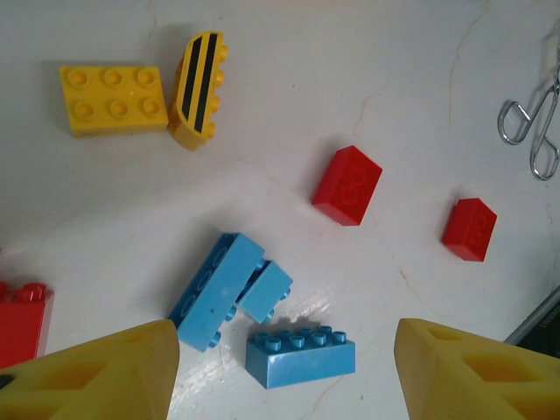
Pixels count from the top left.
Approaching the light blue brick seen at (267, 288) to sweep it apart from the yellow brick seen at (109, 100): come at it from the left or right, in camera terms?

Left.

From the camera's view, to catch the light blue brick seen at (267, 288) before it topples sideways into the yellow brick seen at (109, 100), put the support on its right or left side?

Left.

